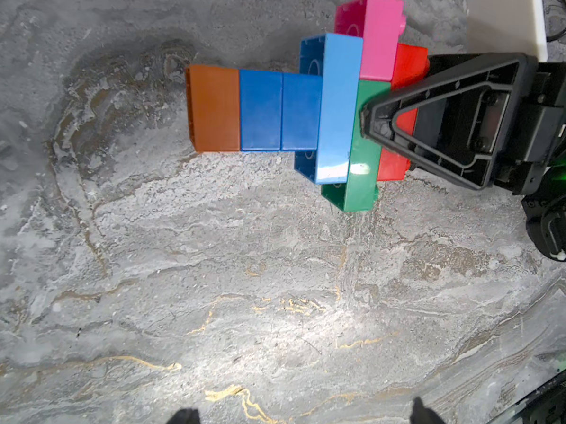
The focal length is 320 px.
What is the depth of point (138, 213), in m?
0.205
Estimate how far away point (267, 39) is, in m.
0.226
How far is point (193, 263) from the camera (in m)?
0.221
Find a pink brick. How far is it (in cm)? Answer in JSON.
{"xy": [377, 28], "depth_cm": 15.1}
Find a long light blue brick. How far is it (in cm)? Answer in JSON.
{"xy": [334, 108], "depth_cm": 16.0}
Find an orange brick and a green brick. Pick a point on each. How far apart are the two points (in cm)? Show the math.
Orange brick: at (213, 108), depth ≈ 13.9 cm
Green brick: at (363, 177), depth ≈ 18.1 cm
Gap in the image plane ≈ 7.5 cm
Depth gap = 18.1 − 13.9 = 4.2 cm
Total distance = √(gap in the image plane² + depth gap²) = √(7.5² + 4.2²) = 8.6 cm
